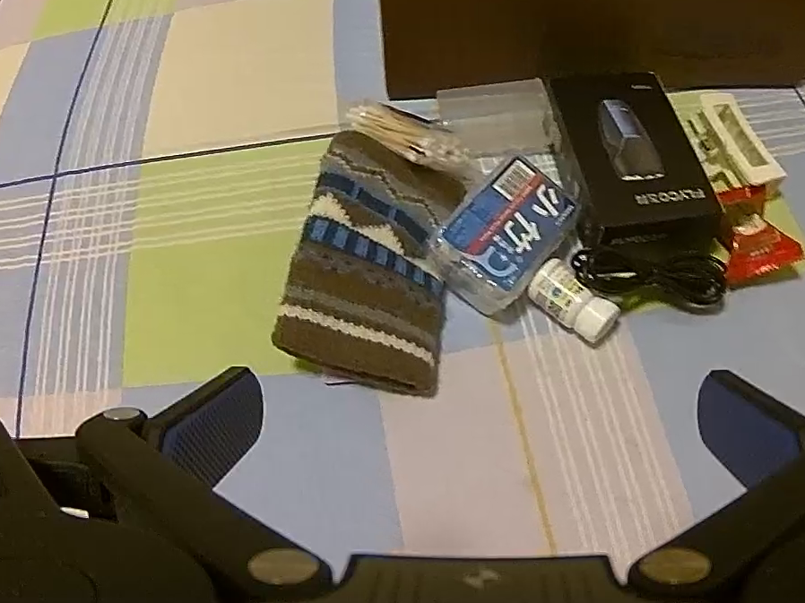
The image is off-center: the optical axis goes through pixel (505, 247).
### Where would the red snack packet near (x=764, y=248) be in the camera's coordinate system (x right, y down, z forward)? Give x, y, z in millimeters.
(174, 22, 382)

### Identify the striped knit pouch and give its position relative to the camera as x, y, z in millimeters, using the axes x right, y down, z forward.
(-61, 49, 335)

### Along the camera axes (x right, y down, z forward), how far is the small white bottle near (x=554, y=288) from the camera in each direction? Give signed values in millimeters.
(41, 41, 360)

